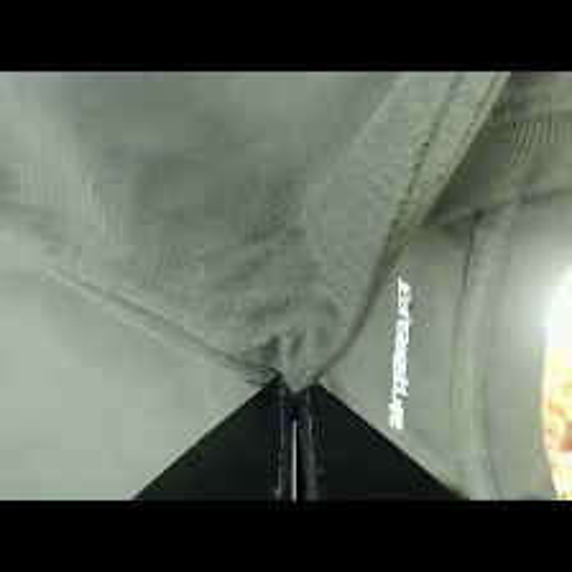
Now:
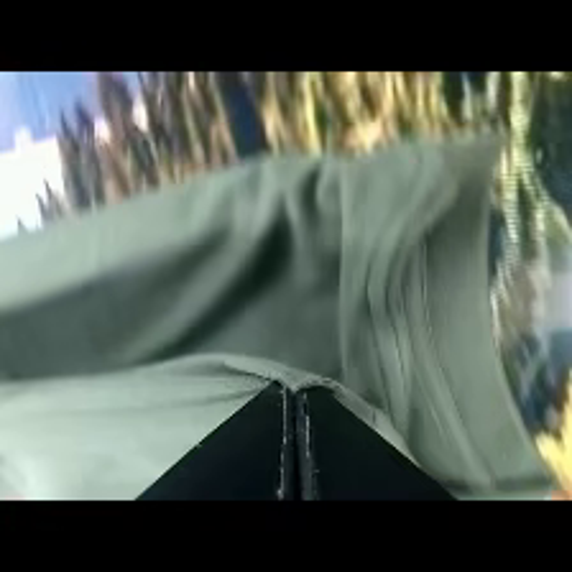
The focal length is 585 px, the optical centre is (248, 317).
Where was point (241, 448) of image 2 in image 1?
on the gripper
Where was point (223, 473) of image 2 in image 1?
on the gripper
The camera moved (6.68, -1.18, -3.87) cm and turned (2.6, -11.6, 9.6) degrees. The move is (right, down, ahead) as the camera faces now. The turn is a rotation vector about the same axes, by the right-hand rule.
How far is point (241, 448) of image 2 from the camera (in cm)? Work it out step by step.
In image 1: it moves with the camera, so can't triangulate
Estimated depth ~ 12.2 cm
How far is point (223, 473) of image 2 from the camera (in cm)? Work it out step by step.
In image 1: it moves with the camera, so can't triangulate
Estimated depth ~ 11.1 cm
